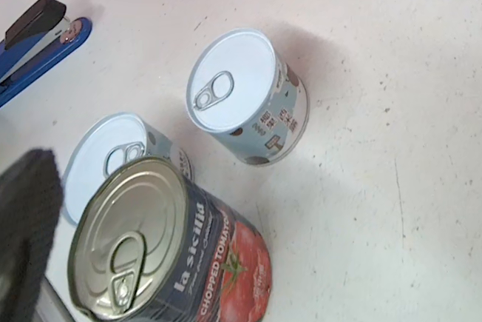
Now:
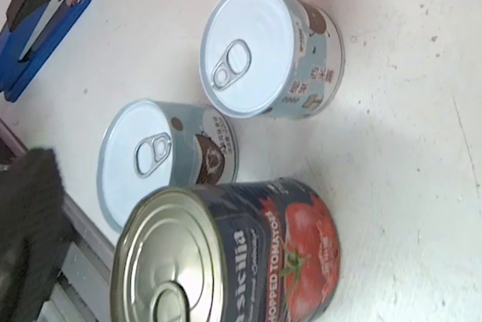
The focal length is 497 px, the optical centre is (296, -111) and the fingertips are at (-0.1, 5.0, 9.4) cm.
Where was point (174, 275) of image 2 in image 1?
[139, 227]
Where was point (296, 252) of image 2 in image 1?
[238, 257]
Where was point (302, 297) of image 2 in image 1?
[233, 305]
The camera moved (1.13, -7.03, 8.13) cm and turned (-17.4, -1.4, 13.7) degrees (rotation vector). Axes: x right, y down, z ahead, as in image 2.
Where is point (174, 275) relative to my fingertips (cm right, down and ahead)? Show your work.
In image 1: (139, 227)
Lens distortion: small
With the camera's turn undone = (139, 227) rotated by (17.4, 1.4, -13.7) degrees = (229, 60)
Parallax in y = 60 - 275 = -215 px
Pixels from centre = 60 - (-111) = 171 px
Depth = (focal length * move down - pixels from centre * move ahead) / parallax = (497 * (-7.03) - 171 * 8.13) / (-215) = (-3493.91 - 1390.23) / (-215) = -4884.14 / (-215) = 22.7 cm
Right of the camera: about -5.5 cm
Down from the camera: about 16.5 cm
From the fingertips = (right, down, depth) - fingertips = (-5.5, 16.5, 22.7) - (-0.1, 5.0, 9.4) = (-5.4, 11.5, 13.3) cm
Would the fingertips close on that exact spot? no
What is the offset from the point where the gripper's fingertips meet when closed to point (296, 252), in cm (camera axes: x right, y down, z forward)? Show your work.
In image 1: (238, 257)
Lens distortion: small
With the camera's turn undone = (238, 257) rotated by (17.4, 1.4, -13.7) degrees = (317, 63)
Parallax in y = 63 - 252 = -189 px
Pixels from centre = 63 - (-111) = 174 px
Depth = (focal length * move down - pixels from centre * move ahead) / parallax = (497 * (-7.03) - 174 * 8.13) / (-189) = (-3493.91 - 1414.62) / (-189) = -4908.53 / (-189) = 26.0 cm
Right of the camera: about 0.1 cm
Down from the camera: about 17.8 cm
From the fingertips = (right, down, depth) - fingertips = (0.1, 17.8, 26.0) - (-0.1, 5.0, 9.4) = (0.2, 12.8, 16.6) cm
Would the fingertips close on that exact spot? no
